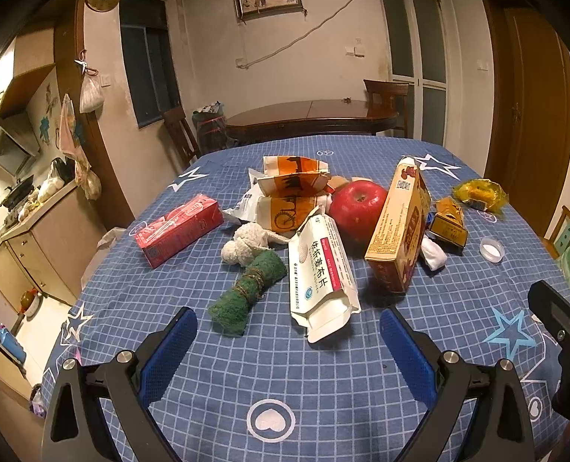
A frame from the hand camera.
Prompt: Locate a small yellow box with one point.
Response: [449, 223]

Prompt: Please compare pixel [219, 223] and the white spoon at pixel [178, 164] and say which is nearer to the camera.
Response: not found

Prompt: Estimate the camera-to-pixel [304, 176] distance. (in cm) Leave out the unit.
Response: 28.0

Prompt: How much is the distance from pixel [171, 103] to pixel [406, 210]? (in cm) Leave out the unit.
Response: 237.3

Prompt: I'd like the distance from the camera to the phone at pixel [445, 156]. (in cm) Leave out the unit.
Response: not in this picture

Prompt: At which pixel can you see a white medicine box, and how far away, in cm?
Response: [320, 272], 20.8 centimetres

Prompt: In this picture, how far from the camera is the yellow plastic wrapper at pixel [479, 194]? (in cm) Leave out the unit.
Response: 28.8

